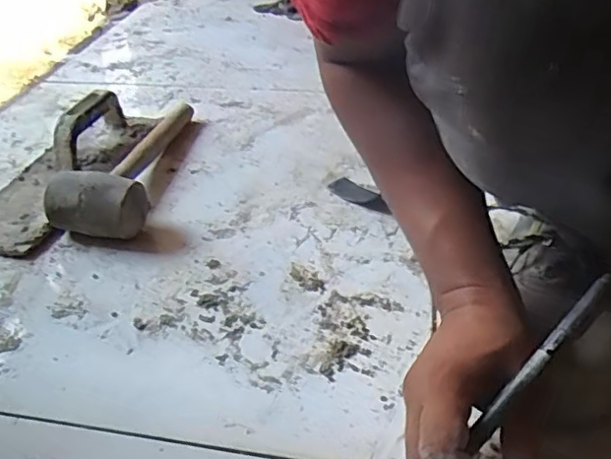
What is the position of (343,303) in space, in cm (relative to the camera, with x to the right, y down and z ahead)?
(3.3, 6.4, 50.2)

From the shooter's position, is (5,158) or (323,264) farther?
(5,158)

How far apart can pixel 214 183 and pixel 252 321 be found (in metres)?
0.237

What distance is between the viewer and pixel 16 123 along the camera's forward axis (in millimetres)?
793

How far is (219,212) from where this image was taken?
2.046 feet

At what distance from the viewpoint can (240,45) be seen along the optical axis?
103.1cm

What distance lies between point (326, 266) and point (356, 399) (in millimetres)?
156

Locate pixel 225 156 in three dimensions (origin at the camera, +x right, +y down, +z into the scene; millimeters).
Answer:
(-100, -91, 728)

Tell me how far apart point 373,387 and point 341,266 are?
14.6 centimetres

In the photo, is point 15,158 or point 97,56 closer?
point 15,158

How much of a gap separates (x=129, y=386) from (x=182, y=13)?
1015 mm

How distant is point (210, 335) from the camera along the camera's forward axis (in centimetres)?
46.9

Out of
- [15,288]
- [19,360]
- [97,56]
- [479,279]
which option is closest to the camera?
[479,279]

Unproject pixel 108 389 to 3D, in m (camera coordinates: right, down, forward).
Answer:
(-0.149, 0.121, 0.425)

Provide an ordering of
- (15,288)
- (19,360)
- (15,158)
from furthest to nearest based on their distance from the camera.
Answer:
(15,158), (15,288), (19,360)

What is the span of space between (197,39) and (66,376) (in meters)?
0.833

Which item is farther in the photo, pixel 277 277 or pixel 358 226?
pixel 358 226

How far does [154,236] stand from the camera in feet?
1.924

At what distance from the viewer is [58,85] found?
92.7 cm

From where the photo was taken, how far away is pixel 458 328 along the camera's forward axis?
13.56 inches

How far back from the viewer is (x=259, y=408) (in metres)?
0.411

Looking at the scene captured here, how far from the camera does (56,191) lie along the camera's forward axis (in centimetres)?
55.3

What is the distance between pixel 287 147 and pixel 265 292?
28.0 cm
